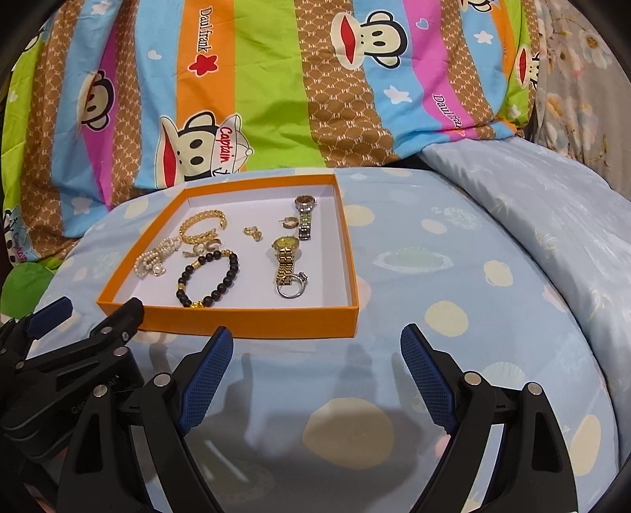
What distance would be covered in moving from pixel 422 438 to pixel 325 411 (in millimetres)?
58

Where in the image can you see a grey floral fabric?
(580,79)

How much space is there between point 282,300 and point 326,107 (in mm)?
415

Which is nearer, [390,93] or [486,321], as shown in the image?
[486,321]

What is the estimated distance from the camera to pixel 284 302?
0.590 feet

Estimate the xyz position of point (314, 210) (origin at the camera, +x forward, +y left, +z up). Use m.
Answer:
(0.275, 0.003, 0.063)

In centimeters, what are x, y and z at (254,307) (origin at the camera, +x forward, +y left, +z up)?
(17.8, 4.7, -3.1)

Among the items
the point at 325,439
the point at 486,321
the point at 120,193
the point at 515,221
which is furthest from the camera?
the point at 120,193

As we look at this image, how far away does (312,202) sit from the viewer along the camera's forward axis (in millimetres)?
279

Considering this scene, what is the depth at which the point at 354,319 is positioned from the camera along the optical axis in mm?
140

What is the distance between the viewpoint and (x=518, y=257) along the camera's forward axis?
0.665 ft

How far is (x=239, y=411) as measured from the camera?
0.118m

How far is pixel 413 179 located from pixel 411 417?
338 mm

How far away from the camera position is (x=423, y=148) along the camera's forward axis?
15.32 inches

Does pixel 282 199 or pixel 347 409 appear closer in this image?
pixel 347 409

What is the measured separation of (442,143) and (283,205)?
35.6cm

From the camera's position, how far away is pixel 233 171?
422 mm

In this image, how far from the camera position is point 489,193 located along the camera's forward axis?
255 mm
